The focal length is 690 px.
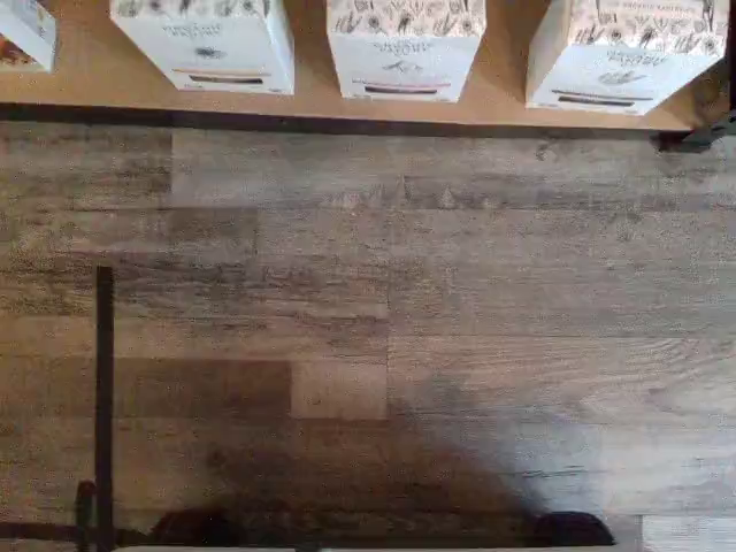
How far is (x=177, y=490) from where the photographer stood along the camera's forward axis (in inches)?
30.59

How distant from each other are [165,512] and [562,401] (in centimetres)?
46.0

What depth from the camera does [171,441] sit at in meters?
0.779

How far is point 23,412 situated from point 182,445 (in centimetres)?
18.2

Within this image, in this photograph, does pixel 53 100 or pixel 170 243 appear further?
pixel 170 243

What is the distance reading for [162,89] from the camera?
71.3 cm

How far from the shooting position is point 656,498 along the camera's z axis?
0.775m

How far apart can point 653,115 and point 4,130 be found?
0.708 meters

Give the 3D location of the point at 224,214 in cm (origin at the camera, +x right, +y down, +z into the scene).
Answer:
(-17.3, -8.4, 78.6)

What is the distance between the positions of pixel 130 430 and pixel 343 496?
0.816ft

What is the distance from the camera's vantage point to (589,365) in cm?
77.7

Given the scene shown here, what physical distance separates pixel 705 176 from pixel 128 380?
68.7cm

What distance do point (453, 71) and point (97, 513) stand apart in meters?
0.605

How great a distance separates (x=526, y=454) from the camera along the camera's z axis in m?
0.774

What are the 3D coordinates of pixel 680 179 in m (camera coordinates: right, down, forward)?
(0.340, -0.122, 0.785)

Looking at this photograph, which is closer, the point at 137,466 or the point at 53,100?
the point at 53,100

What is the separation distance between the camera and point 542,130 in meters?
0.776

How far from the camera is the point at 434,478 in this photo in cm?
77.3

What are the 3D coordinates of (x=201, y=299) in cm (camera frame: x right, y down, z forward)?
(-19.9, 1.2, 78.3)

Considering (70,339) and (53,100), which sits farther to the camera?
(70,339)

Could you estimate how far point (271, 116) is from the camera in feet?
2.396
